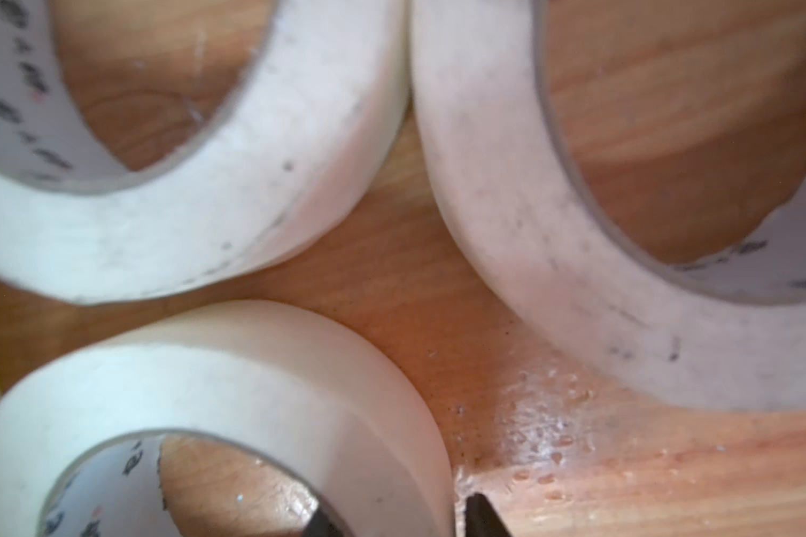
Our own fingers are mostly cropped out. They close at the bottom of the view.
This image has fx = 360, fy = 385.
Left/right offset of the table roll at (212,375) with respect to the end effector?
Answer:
left 38 millimetres
